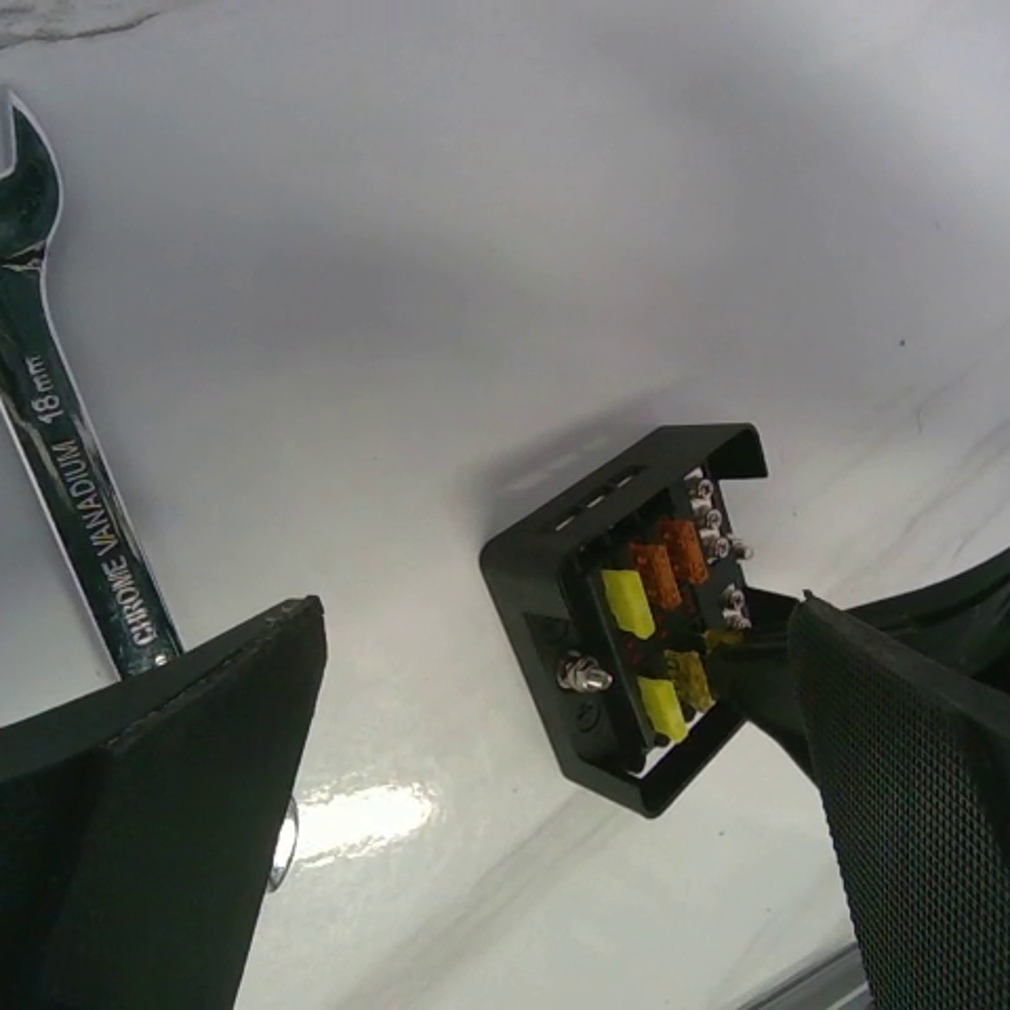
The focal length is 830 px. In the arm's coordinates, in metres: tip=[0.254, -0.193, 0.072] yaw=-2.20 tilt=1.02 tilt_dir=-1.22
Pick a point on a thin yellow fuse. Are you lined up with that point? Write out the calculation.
Thin yellow fuse: at (628, 600)
Where the gripper would land, going straight down: (349, 565)
Gap right in the picture ≈ 0.062 m
Gap up in the picture ≈ -0.012 m
Picture right, in the arm's axes = (cos(yaw), sin(yaw)) = (cos(-2.20), sin(-2.20)) = (-0.589, -0.808)
Picture up, in the arm's axes = (-sin(yaw), cos(yaw)) = (0.808, -0.589)
Move = gap right × picture right + gap up × picture up = 0.062 × (-0.589, -0.808) + (-0.012) × (0.808, -0.589) = (-0.046, -0.043) m
Goal = tip + move = (0.254, -0.193) + (-0.046, -0.043) = (0.208, -0.236) m
Distance to move = √((-0.046)² + (-0.043)²) = 0.063 m
Lined up (within 0.02 m)? 0.063 ≥ 0.02, so no
